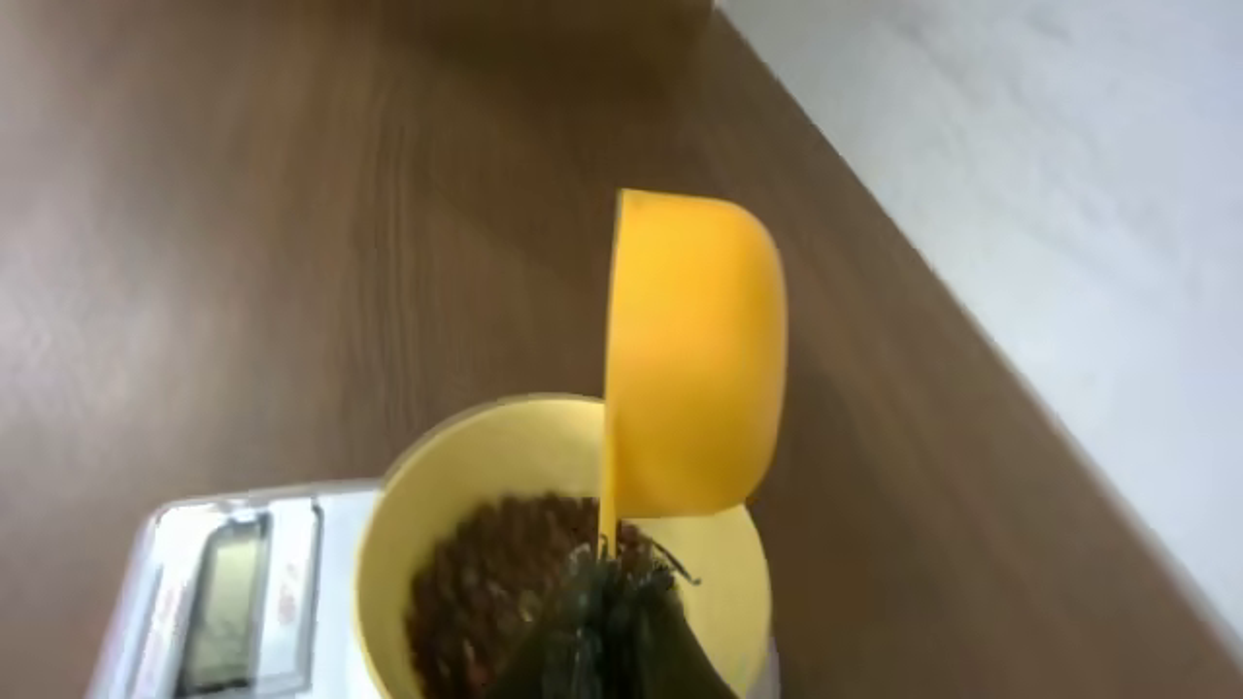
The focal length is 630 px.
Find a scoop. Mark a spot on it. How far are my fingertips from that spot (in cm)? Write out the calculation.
Where the fingertips would meet: pixel (614, 580), depth ≈ 9.5 cm
Scoop: pixel (696, 301), depth ≈ 9.5 cm
Forward = object depth − fingertip depth = 9.5 − 9.5 = 0.0 cm
Right of the fingertips ≈ 1.2 cm
Down from the fingertips ≈ -4.2 cm
Straight-line distance = √(forward² + right² + down²) = √(0.0² + 1.2² + (-4.2)²) = 4.4 cm
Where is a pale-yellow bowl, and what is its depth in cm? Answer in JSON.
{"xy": [515, 447], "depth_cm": 22.6}
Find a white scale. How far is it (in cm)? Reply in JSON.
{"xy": [230, 630], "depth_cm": 21.2}
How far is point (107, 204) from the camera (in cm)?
36.8
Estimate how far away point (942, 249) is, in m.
0.487
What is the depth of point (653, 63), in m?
0.676
